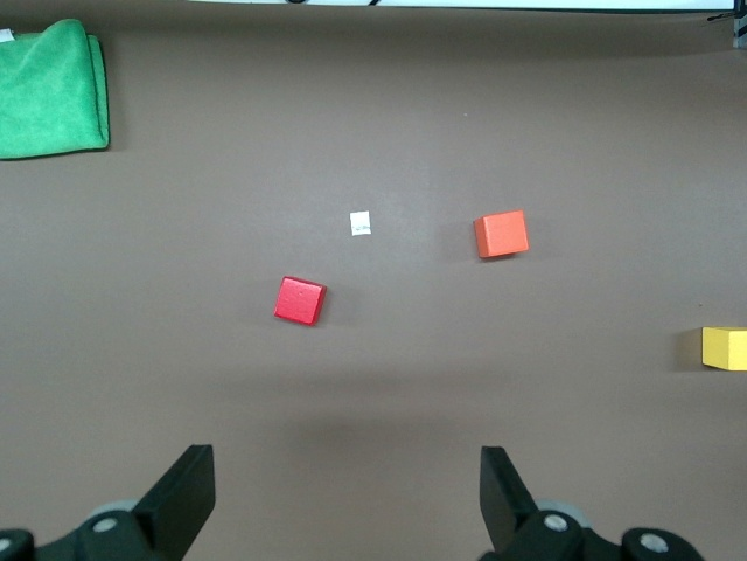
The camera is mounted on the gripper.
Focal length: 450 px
[INFO] the red block at (299,297) position wrt fingertips: Left: 8.3 cm / up: 1.5 cm / forward: 37.9 cm
